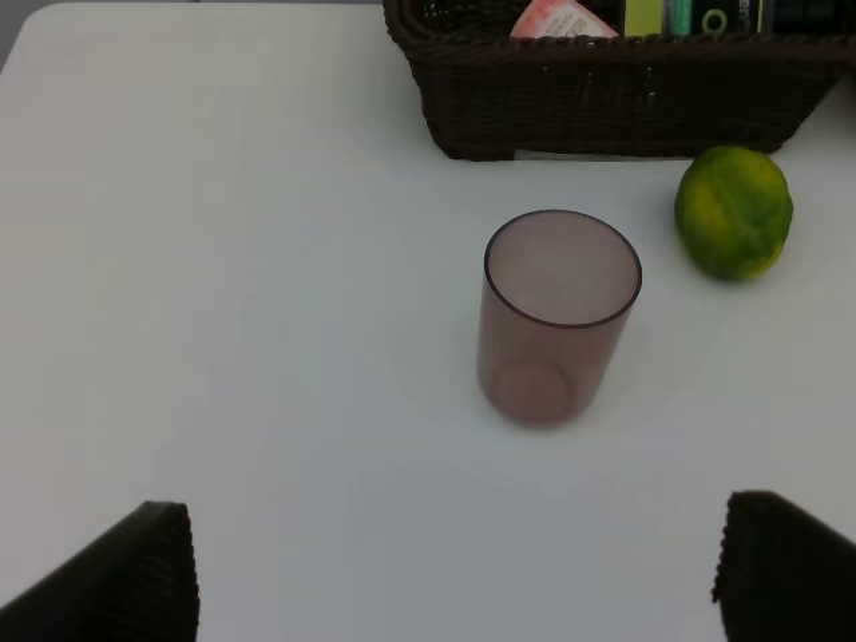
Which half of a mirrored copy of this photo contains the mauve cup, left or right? Left.
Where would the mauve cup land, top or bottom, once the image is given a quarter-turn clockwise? Bottom.
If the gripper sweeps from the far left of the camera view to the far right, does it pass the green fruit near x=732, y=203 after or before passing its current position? After.
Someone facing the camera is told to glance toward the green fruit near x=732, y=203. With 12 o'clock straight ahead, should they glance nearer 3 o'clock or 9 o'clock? 9 o'clock.
